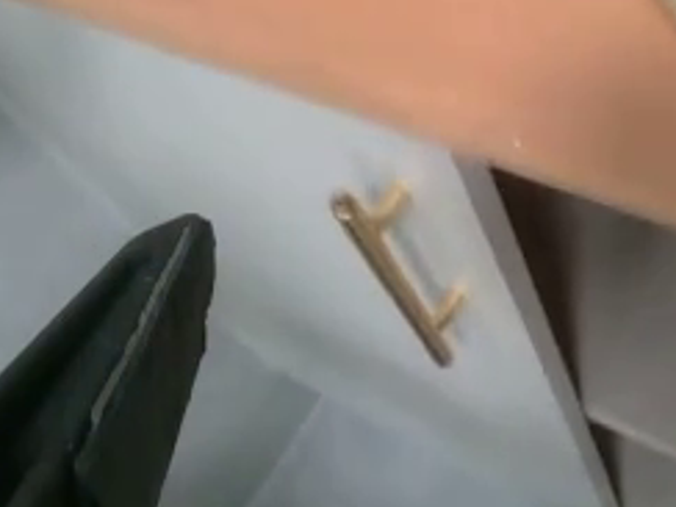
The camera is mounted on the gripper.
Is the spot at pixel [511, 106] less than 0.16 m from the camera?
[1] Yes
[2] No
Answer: 2
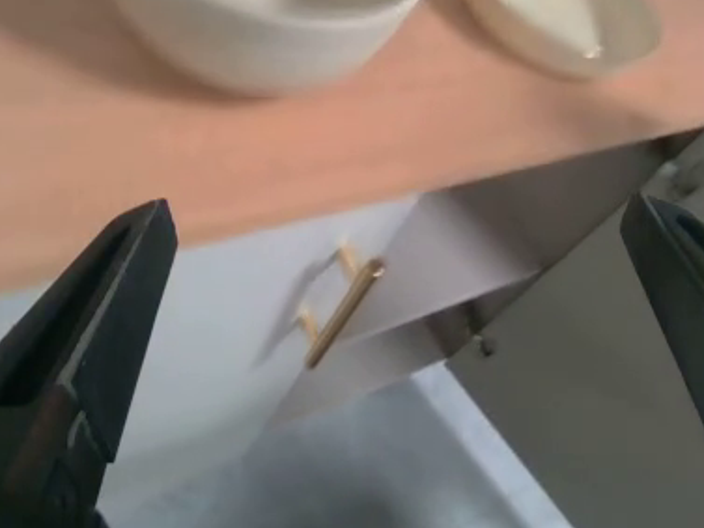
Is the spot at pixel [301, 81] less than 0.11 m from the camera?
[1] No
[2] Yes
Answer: 1
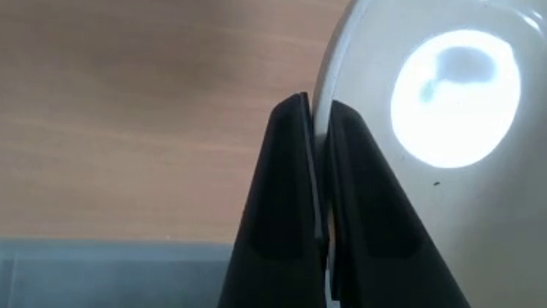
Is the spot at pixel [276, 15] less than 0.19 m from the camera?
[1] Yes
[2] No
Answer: 2
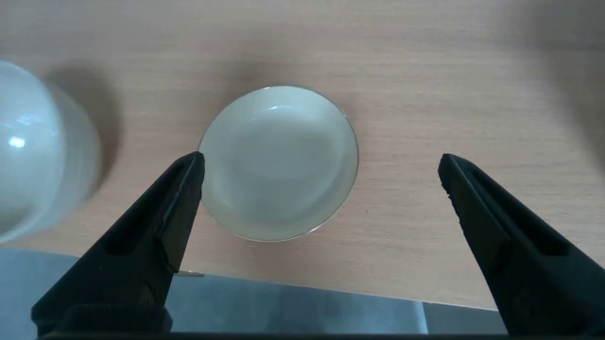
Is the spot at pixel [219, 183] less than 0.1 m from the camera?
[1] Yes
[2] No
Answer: 2
